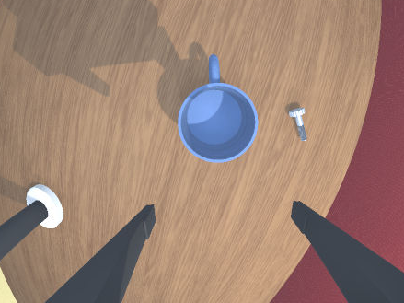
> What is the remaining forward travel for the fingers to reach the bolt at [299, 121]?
170mm
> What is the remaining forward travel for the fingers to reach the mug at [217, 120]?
181mm
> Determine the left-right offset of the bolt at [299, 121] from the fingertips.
right 122mm
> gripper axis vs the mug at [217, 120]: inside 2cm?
nope
